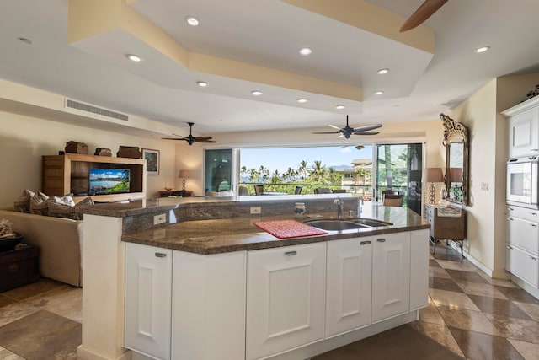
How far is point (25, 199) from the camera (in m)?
3.537
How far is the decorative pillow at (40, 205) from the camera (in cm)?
339.2
